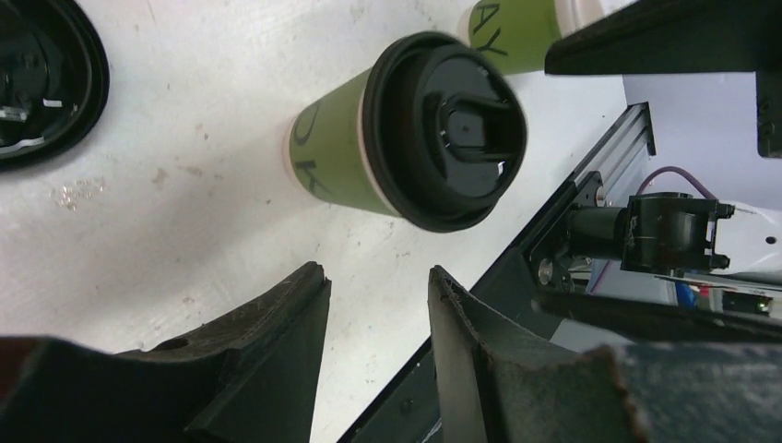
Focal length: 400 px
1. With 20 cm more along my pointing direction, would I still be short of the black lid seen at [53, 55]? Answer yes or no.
No.
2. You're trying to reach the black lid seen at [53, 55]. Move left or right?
Left.
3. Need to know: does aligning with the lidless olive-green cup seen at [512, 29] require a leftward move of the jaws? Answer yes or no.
No.
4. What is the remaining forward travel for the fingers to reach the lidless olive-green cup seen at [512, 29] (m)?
0.226 m.
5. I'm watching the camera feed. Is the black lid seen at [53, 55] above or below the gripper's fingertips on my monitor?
Above.
